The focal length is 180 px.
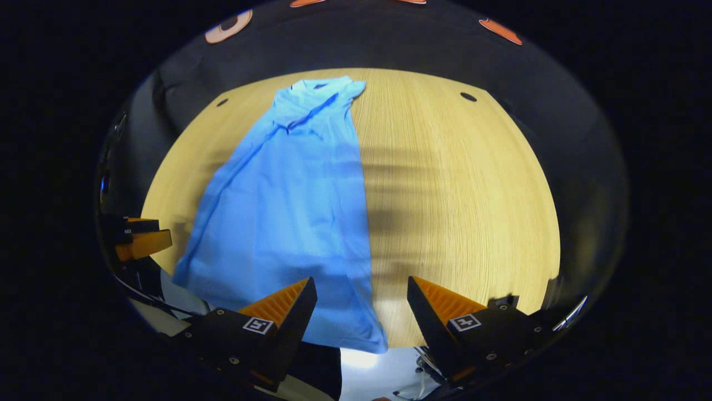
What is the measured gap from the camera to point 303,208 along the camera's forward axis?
21.0 centimetres

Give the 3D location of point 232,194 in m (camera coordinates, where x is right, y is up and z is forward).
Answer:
(-0.185, 0.018, 0.218)

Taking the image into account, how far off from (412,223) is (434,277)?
0.079 metres

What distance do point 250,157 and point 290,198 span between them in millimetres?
124

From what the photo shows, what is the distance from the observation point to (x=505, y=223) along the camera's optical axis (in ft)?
0.648

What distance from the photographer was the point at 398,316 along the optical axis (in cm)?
15.9

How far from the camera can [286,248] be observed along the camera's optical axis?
7.47 inches

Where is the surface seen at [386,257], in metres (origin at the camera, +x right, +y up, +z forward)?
(0.033, -0.067, 0.190)

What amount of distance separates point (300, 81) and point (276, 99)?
12.3 centimetres

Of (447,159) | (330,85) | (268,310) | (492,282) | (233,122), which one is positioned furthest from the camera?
(330,85)

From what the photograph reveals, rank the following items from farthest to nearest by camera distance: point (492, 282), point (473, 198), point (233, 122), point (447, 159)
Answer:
point (233, 122)
point (447, 159)
point (473, 198)
point (492, 282)

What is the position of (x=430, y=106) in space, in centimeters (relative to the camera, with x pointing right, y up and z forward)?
(16.5, 25.1, 31.8)

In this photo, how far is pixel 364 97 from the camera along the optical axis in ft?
1.107

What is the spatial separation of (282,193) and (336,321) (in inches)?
7.40

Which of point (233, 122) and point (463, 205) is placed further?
point (233, 122)

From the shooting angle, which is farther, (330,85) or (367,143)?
(330,85)

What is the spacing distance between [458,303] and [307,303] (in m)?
0.110

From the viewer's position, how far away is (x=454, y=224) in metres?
0.202

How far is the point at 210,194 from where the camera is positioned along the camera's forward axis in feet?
0.696

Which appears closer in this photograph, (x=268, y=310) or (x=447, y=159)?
(x=268, y=310)

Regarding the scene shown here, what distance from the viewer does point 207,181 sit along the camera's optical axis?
0.245 meters

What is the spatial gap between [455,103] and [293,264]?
1.652 feet

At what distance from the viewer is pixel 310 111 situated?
0.932ft
